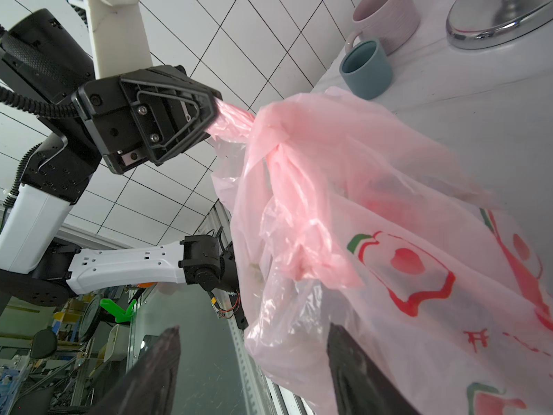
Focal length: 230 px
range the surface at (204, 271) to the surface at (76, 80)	31 centimetres
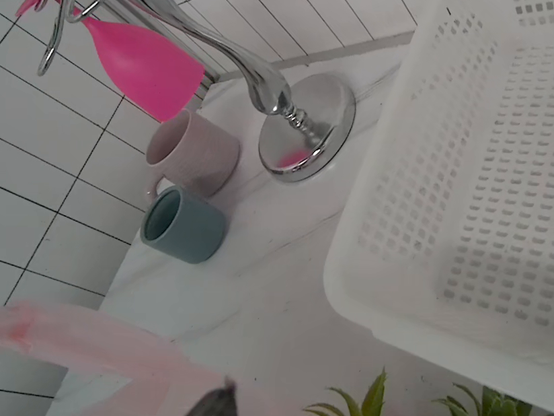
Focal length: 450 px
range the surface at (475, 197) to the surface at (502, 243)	5 centimetres
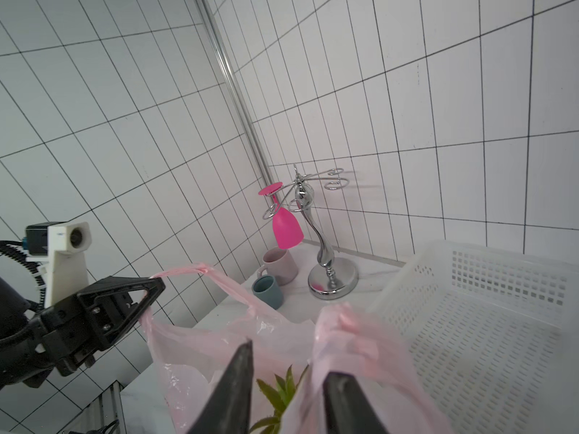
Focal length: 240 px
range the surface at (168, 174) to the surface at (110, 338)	54 centimetres
